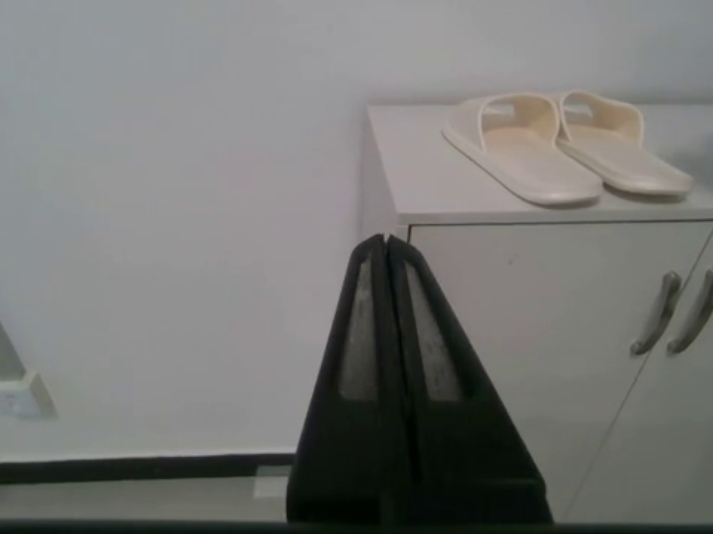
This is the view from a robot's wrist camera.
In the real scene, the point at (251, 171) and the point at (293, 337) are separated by 0.255 m, point to point.
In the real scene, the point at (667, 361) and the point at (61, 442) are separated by 0.864 m, point to point.
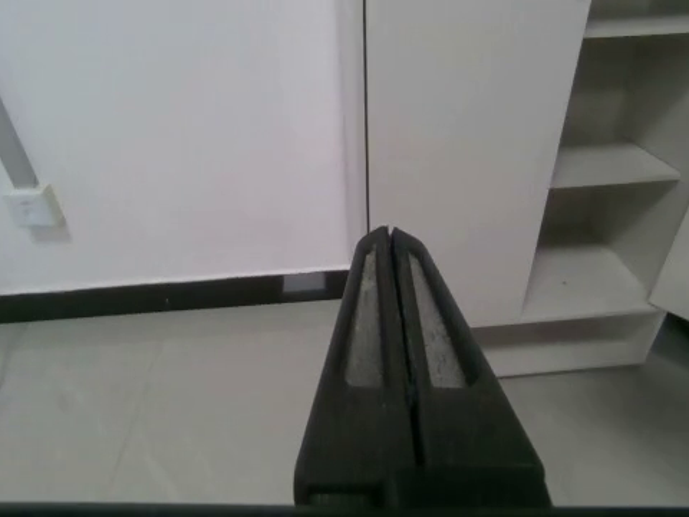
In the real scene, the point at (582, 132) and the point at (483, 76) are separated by 0.378 m, point to point.
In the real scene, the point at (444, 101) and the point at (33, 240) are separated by 0.707 m, point to point.
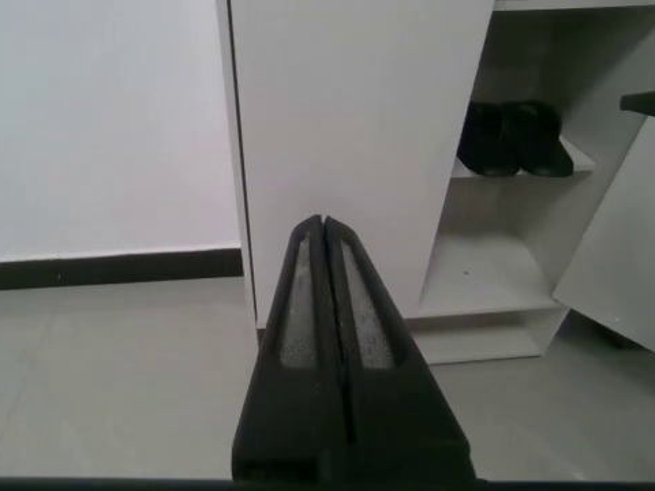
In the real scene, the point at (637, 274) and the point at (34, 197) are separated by 0.832 m, point to point.
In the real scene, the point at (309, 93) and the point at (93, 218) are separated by 0.480 m, point to point.
